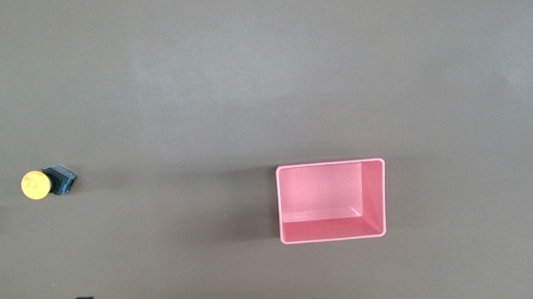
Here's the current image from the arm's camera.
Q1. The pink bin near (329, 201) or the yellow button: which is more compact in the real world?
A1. yellow button

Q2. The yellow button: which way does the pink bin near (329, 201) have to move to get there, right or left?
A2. left

